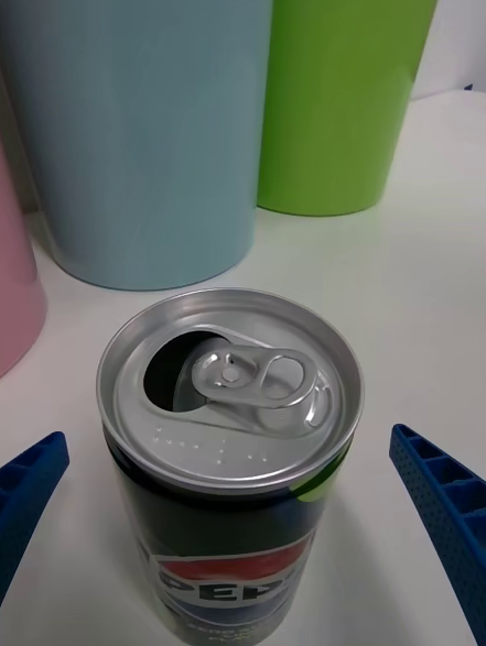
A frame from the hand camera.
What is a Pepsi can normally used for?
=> It is used to hold a soft drink for someone to drink.
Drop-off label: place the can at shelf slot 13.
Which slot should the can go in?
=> The can should go in shelf slot 13.
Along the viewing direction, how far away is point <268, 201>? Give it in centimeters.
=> approx. 35.5 cm
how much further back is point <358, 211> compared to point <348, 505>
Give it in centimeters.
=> approx. 19.5 cm
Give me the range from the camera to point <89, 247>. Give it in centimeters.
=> approx. 25.4 cm
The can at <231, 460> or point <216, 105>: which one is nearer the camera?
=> the can at <231, 460>
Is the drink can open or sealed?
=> The drink can is open.
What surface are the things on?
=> They are on a smooth white surface.
